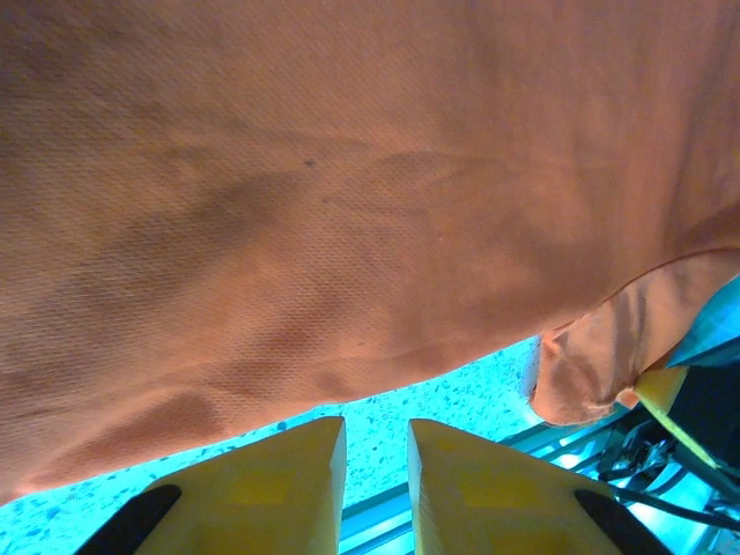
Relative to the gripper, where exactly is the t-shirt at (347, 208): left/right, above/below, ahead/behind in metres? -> left by 0.010 m / up by 0.027 m / forward by 0.068 m
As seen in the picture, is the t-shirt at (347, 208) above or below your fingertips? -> above
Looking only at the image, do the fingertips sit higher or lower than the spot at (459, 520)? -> higher
